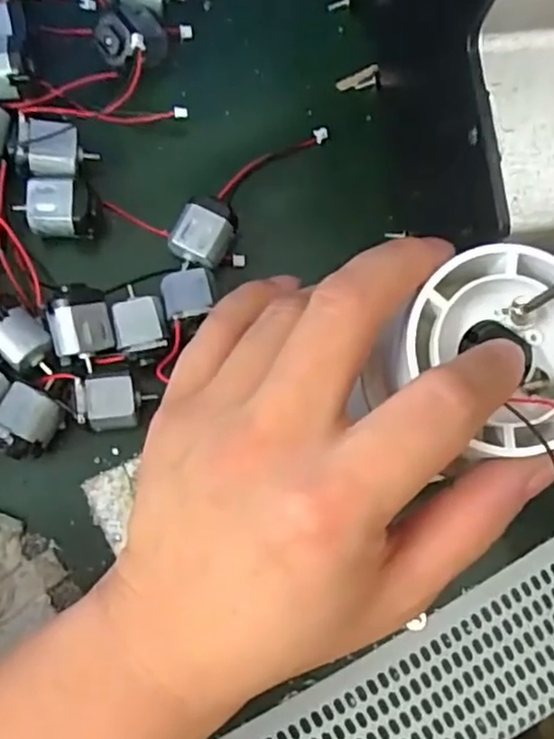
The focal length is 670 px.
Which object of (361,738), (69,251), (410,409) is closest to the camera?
(410,409)

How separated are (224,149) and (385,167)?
6.2cm

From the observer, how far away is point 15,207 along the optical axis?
239mm

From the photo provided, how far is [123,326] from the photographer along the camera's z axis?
23.2cm

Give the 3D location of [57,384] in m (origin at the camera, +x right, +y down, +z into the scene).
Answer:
(-0.076, 0.006, 0.234)

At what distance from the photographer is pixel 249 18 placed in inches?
10.68

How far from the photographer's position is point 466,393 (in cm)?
14.2

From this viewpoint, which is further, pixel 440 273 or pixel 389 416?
pixel 440 273

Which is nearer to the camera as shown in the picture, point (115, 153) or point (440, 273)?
point (440, 273)

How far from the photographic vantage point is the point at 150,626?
0.16 m

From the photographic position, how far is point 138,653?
0.534 ft

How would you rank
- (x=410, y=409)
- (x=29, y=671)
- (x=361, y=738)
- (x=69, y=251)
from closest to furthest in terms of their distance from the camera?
(x=410, y=409) → (x=29, y=671) → (x=361, y=738) → (x=69, y=251)

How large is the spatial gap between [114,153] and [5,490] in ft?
0.42

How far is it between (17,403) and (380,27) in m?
0.20

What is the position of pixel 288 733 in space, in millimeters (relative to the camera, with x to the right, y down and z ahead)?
(4, 127, 225)

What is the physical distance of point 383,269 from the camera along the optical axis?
16.1 centimetres

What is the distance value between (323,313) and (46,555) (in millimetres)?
141

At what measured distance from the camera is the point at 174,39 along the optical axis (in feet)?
0.86

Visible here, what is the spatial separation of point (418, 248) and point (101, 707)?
138 millimetres

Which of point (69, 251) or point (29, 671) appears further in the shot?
point (69, 251)

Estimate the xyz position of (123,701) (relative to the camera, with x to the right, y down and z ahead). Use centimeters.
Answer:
(-3.8, 8.2, 15.9)

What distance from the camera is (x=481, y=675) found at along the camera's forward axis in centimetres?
23.4

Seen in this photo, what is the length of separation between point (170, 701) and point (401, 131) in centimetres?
21.6
